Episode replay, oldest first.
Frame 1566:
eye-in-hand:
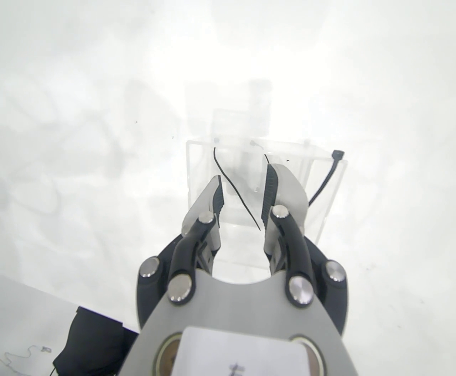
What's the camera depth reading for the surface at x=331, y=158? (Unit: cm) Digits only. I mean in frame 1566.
12.9

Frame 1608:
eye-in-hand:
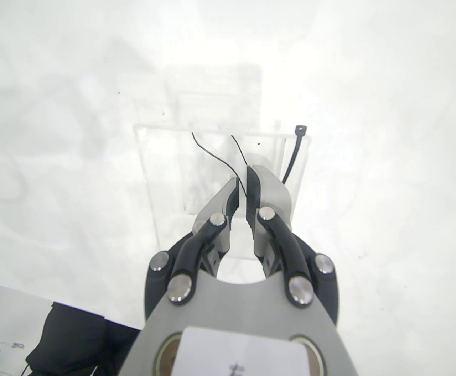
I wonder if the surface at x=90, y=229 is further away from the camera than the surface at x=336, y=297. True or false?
true

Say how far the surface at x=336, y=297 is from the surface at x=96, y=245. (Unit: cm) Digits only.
23.4

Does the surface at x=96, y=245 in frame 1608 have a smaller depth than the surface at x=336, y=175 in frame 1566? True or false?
false

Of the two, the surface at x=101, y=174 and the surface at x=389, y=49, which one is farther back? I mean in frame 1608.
surface at x=101, y=174

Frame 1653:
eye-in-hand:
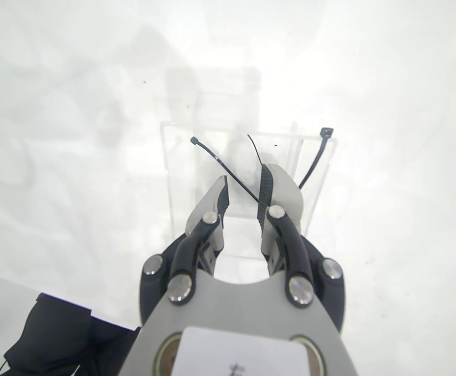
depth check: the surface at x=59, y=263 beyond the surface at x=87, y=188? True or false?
true

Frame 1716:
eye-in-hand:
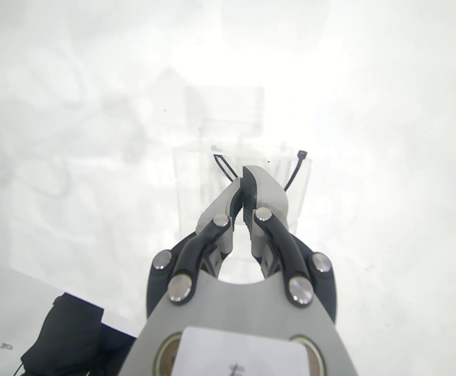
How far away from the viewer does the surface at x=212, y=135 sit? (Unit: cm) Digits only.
14.3

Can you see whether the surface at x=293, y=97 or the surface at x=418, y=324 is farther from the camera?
surface at x=418, y=324

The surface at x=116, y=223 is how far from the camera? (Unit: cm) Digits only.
18.7

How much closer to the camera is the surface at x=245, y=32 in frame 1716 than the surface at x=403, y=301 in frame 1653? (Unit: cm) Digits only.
7.2

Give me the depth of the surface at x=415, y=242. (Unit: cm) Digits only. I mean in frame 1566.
14.6

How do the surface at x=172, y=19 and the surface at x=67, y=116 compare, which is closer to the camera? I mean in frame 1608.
surface at x=172, y=19

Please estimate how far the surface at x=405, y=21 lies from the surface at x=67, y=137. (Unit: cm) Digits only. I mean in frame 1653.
25.4

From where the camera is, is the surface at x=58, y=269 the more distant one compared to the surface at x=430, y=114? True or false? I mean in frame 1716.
true

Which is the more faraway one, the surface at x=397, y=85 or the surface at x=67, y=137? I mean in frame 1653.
surface at x=67, y=137

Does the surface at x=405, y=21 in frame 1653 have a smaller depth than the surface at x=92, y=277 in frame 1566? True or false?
true

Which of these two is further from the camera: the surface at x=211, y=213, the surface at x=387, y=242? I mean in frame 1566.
surface at x=387, y=242

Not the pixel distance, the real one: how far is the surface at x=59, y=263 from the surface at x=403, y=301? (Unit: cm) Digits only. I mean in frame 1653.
41.8

